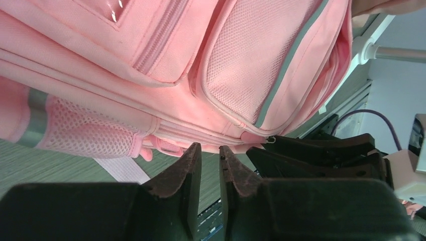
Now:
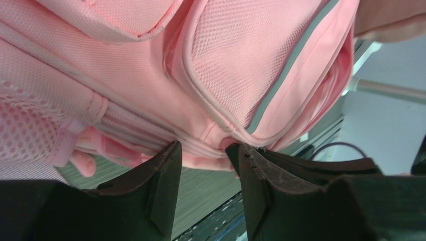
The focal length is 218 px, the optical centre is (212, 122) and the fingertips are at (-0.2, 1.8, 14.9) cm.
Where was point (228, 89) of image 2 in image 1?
[236, 99]
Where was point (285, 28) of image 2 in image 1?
[275, 45]
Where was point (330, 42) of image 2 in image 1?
[322, 43]
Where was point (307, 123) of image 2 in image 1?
[311, 109]
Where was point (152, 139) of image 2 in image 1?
[188, 138]
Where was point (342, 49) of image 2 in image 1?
[340, 40]
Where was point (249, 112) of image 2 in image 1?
[255, 112]
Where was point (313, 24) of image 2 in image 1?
[300, 35]
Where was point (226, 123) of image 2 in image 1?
[237, 122]
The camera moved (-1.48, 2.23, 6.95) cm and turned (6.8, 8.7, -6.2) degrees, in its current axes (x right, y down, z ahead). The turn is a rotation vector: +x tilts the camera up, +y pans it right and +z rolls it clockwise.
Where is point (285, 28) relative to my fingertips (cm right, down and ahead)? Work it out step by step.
In image 1: (275, 45)
Lens distortion: small
With the camera's turn undone = (275, 45) rotated by (-6.8, -8.7, 6.2) degrees = (245, 80)
Shift in y = 80 - 28 = 52 px
Pixels from centre = 80 - 122 = -42 px
Depth = (focal length * move down - pixels from centre * move ahead) / shift = (218 * 2.23 - (-42) * 6.95) / 52 = (486.14 - (-291.9)) / 52 = 778.04 / 52 = 15.0 cm
Right of the camera = (x - centre x) * depth / focal length = (285 - 212) * 15.0 / 218 = 5.0 cm
Down from the camera = (y - centre y) * depth / focal length = (28 - 122) * 15.0 / 218 = -6.5 cm
Offset = (right, down, depth) - fingertips = (5.0, -6.5, 15.0) - (-0.2, 1.8, 14.9) = (5.2, -8.3, 0.1) cm
Between the fingers? no
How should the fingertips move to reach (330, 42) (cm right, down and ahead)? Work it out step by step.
In image 1: (322, 43)
Lens distortion: small
With the camera's turn undone = (322, 43) rotated by (-6.8, -8.7, 6.2) degrees = (286, 84)
Shift in x = 286 - 330 = -44 px
Pixels from centre = 286 - 212 = 74 px
Depth = (focal length * move right - pixels from centre * move ahead) / shift = (218 * (-1.48) - 74 * 6.95) / (-44) = (-322.64 - 514.3) / (-44) = -836.94 / (-44) = 19.0 cm
Right of the camera = (x - centre x) * depth / focal length = (330 - 212) * 19.0 / 218 = 10.3 cm
Down from the camera = (y - centre y) * depth / focal length = (42 - 122) * 19.0 / 218 = -7.0 cm
Offset = (right, down, depth) - fingertips = (10.3, -7.0, 19.0) - (-0.2, 1.8, 14.9) = (10.5, -8.8, 4.1) cm
Between the fingers? no
